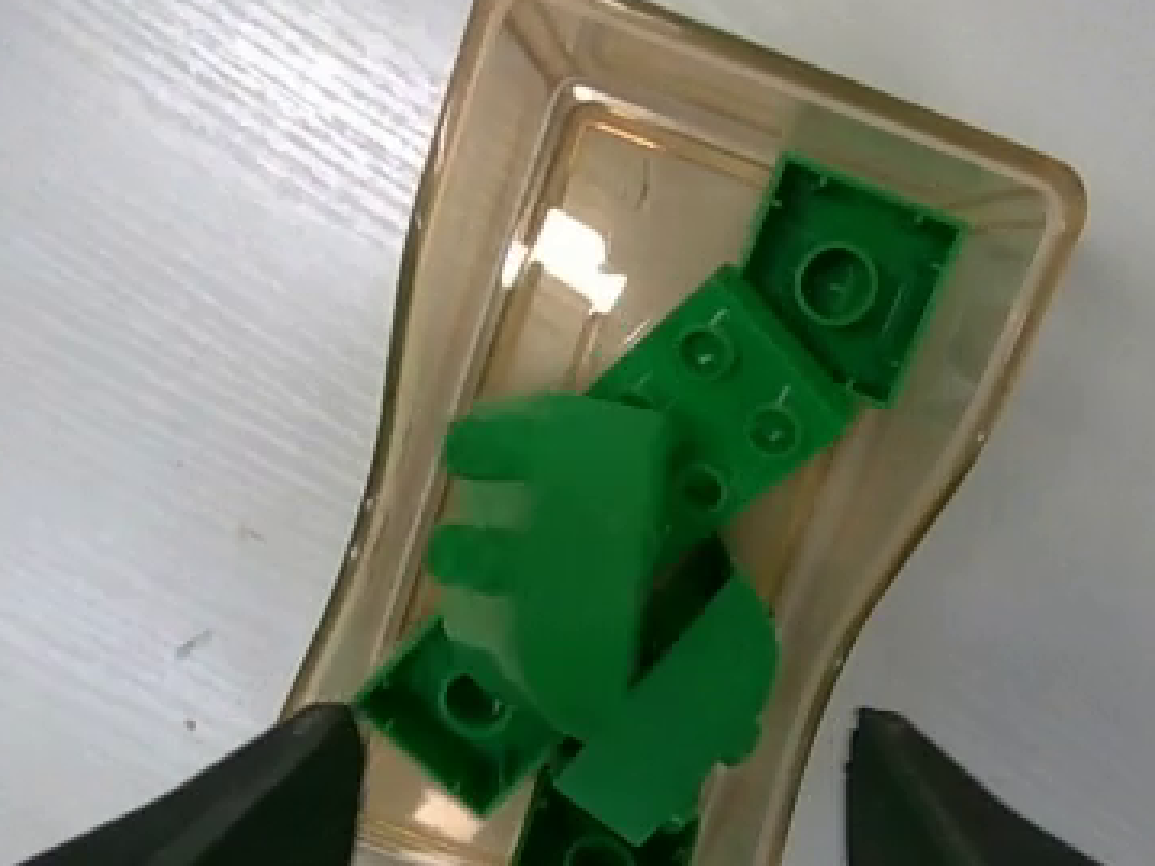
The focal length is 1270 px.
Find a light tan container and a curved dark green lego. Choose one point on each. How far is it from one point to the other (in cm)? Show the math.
Light tan container: at (609, 136), depth ≈ 21.6 cm
Curved dark green lego: at (545, 555), depth ≈ 18.2 cm
Difference across the image ≈ 7.4 cm
Depth difference = 21.6 - 18.2 = 3.4 cm
Straight-line distance = √(difference across the image² + depth difference²) = √(7.4² + 3.4²) = 8.1 cm
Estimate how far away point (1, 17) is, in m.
0.216
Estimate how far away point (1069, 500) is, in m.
0.230
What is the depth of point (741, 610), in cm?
20.3
